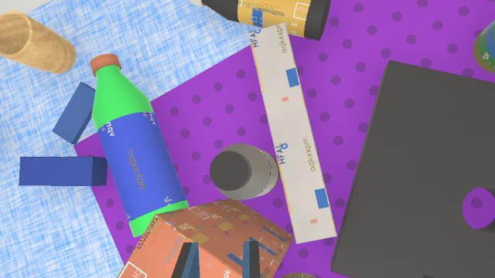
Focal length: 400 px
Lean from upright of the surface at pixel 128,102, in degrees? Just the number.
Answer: 49
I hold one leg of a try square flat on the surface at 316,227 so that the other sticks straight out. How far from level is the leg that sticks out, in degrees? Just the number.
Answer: 90
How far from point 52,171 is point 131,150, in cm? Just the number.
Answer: 11.1
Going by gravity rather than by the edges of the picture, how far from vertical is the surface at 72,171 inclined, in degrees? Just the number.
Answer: 90
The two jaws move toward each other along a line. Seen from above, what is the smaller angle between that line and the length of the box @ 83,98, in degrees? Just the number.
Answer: 57
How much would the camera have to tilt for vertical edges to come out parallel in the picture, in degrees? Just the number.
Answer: 78
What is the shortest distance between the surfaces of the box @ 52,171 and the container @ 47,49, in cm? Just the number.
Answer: 9.8
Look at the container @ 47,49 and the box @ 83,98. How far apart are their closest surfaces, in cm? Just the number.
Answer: 2.7
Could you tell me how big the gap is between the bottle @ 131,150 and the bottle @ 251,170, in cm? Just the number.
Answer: 5.0
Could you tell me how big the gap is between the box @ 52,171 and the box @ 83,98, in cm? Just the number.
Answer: 1.5
